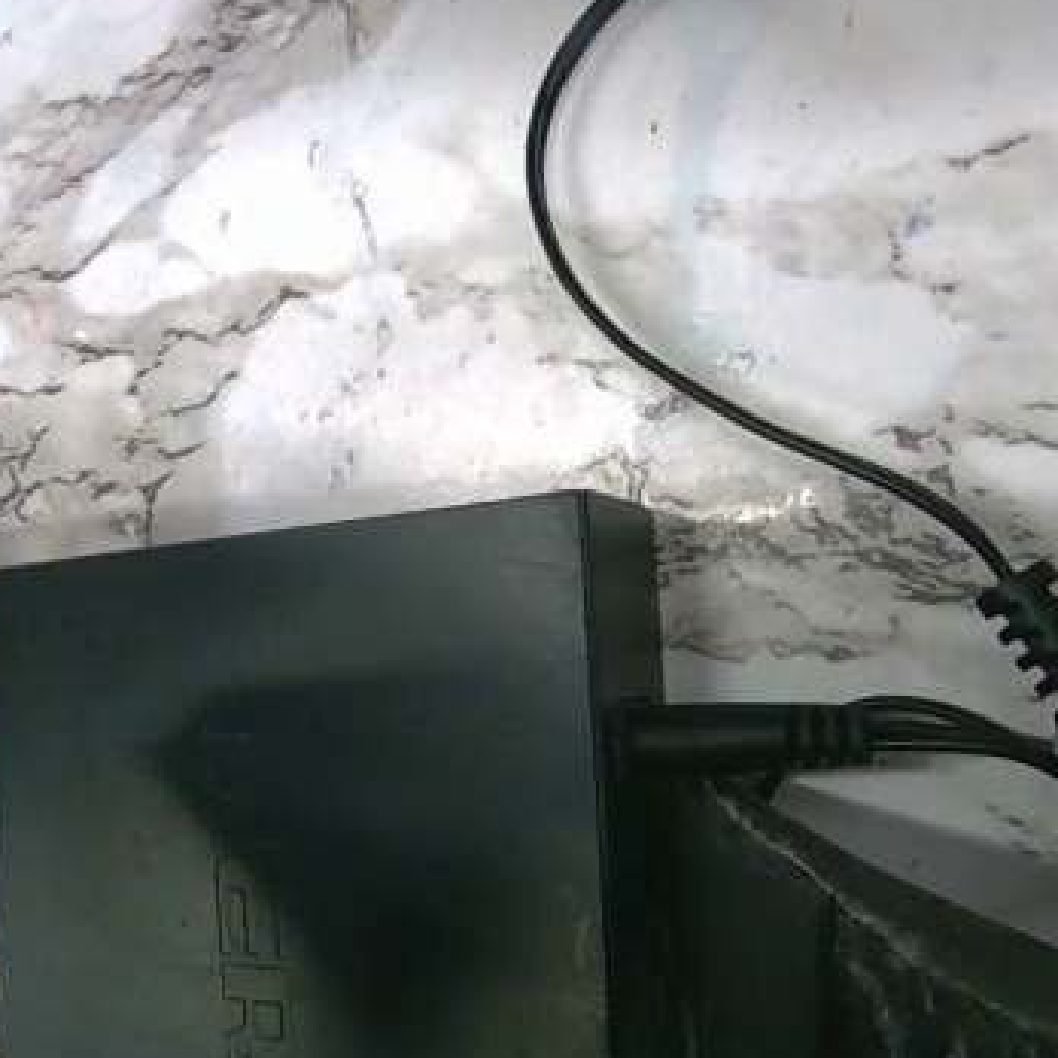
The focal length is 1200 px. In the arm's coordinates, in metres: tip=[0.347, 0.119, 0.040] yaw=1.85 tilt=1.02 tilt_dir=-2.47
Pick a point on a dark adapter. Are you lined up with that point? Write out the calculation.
Dark adapter: at (342, 1016)
Where the gripper would land if lowered straight down: (315, 800)
Offset right in the image ≈ 0.004 m
Offset up in the image ≈ -0.026 m
Image right, in the arm's axes = (cos(yaw), sin(yaw)) = (cos(1.85), sin(1.85)) = (-0.276, 0.961)
Image up, in the arm's axes = (-sin(yaw), cos(yaw)) = (-0.961, -0.276)
Move = offset right × image right + offset up × image up = 0.004 × (-0.276, 0.961) + (-0.026) × (-0.961, -0.276) = (0.024, 0.011) m
New position = tip + move = (0.347, 0.119) + (0.024, 0.011) = (0.371, 0.130) m
Distance to move = √(0.024² + 0.011²) = 0.026 m
Lined up (within 0.02 m)? 0.026 ≥ 0.02, so no
